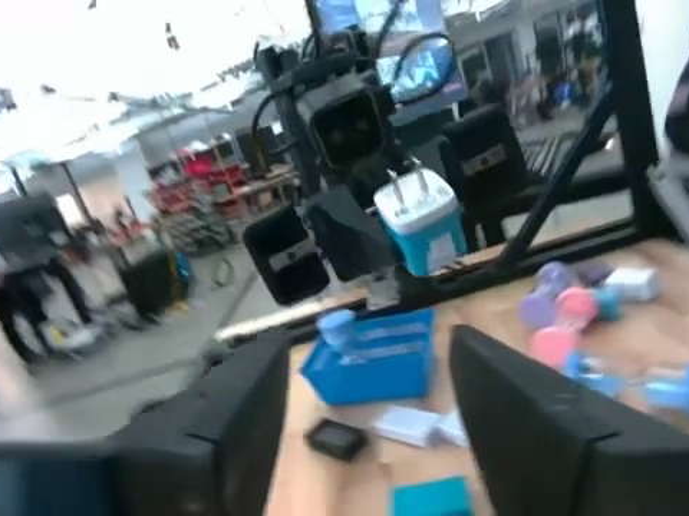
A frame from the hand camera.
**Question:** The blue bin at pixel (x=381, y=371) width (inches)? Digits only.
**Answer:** 6.2

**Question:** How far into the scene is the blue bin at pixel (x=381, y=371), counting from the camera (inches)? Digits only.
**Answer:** 20.5

